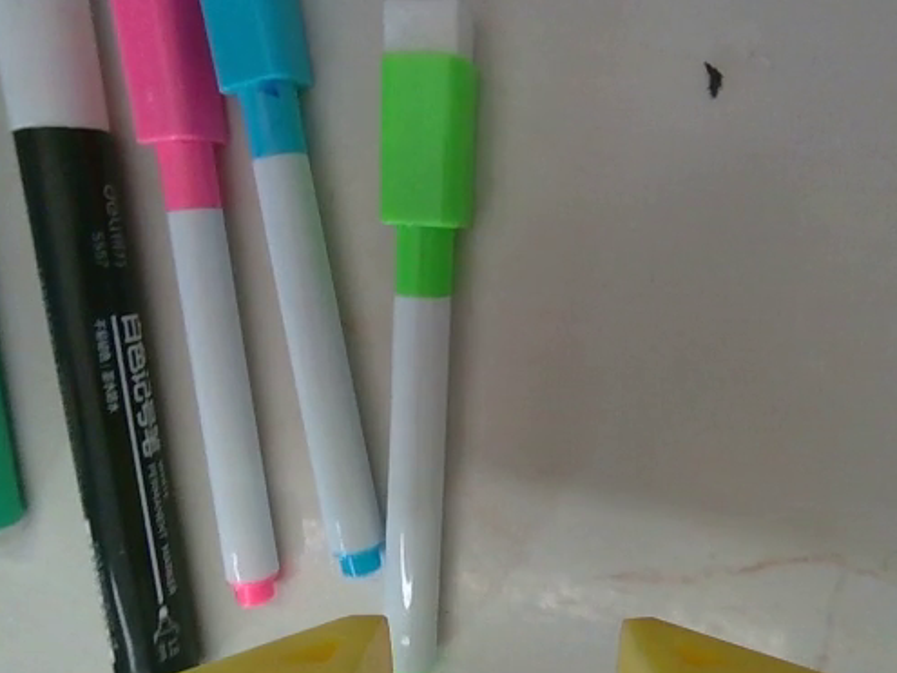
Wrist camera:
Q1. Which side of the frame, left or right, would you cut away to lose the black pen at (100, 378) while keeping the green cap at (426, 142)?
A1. left

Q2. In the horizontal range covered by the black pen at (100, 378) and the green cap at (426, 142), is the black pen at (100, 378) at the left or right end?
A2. left

